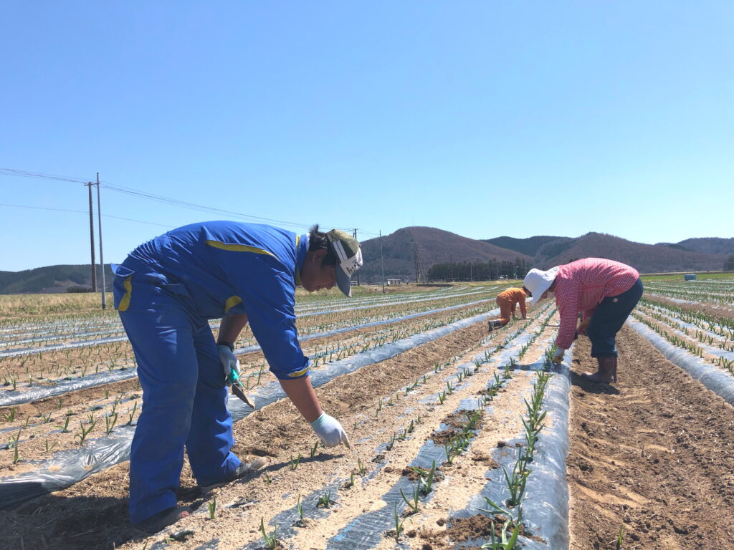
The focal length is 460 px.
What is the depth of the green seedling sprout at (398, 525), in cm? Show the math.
Endpoints: (397, 503), (397, 542)
True size ≈ 14.7 cm
Size in pixels = 542 - 503 = 39 px
Distance = focal length · true size / size in pixels = 460 · 14.7 / 39 = 173.4 cm
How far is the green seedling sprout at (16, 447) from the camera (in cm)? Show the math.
Endpoints: (18, 430), (15, 464)
True size ≈ 20.9 cm
Size in pixels = √((18 - 15)² + (464 - 430)²) = 34 px
Distance = focal length · true size / size in pixels = 460 · 20.9 / 34 = 282.8 cm
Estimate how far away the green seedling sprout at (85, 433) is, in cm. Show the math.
Endpoints: (95, 421), (78, 445)
True size ≈ 19.2 cm
Size in pixels = √((95 - 78)² + (445 - 421)²) = 29 px
Distance = focal length · true size / size in pixels = 460 · 19.2 / 29 = 304.6 cm
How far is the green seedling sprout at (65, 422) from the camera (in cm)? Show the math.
Endpoints: (67, 411), (64, 433)
True size ≈ 15.1 cm
Size in pixels = √((67 - 64)² + (433 - 411)²) = 22 px
Distance = focal length · true size / size in pixels = 460 · 15.1 / 22 = 315.7 cm
